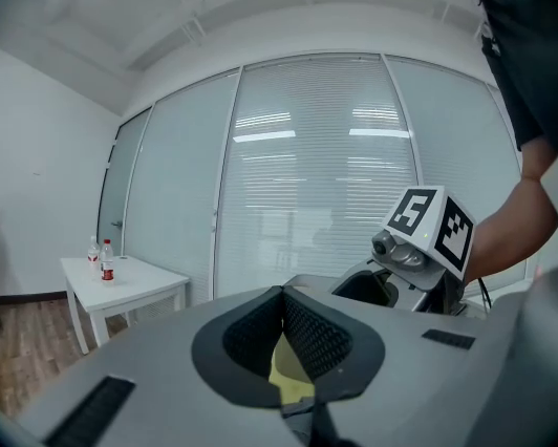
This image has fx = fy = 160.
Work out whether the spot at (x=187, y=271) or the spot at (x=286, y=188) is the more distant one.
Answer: The spot at (x=187, y=271)
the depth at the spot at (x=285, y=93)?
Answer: Roughly 82.5 centimeters
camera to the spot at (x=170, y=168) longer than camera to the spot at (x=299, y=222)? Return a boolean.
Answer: True
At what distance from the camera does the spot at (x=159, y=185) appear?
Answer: Roughly 103.0 centimeters
